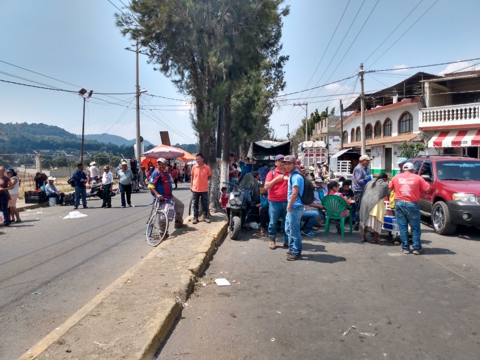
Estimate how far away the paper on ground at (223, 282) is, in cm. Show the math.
Endpoints: (214, 282), (229, 282)
Physical size ~ 21.4 cm
Size in the image = 229 - 214 = 15 px
Focal length ~ 380 px
Distance from the camera = focal length * physical size / size in the image = 380 * 21.4 / 15 = 542.1 cm
